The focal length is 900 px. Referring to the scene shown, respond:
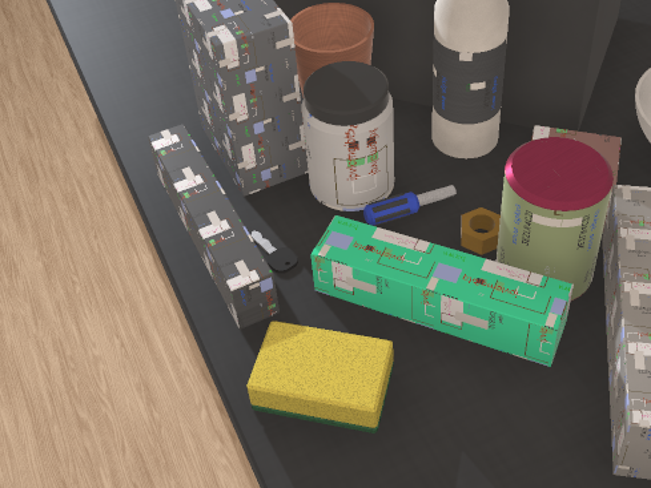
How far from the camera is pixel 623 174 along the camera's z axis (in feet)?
2.537

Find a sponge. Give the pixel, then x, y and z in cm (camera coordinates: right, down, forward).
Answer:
[322, 376], at (-0.2, 9.0, 62.1)

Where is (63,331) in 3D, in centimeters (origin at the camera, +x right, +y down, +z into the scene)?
(-51.8, 17.2, 180.6)

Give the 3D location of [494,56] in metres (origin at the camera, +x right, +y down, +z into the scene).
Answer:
(0.137, -0.152, 0.724)

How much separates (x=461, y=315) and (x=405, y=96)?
0.281 meters

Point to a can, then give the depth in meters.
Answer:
(554, 210), 0.607 meters

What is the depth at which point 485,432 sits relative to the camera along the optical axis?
618 millimetres

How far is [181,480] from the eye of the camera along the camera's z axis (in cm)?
157.3

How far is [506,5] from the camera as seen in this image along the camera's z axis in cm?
70.6

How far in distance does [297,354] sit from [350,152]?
0.170 meters

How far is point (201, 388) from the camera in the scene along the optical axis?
1695 millimetres

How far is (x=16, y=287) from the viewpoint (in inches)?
74.48

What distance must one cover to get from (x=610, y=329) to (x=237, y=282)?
269 millimetres

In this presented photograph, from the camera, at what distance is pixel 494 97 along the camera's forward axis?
759 millimetres

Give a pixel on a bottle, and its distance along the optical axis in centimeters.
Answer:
[470,36], 70.4 centimeters

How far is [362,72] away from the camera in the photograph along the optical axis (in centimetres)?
71.4
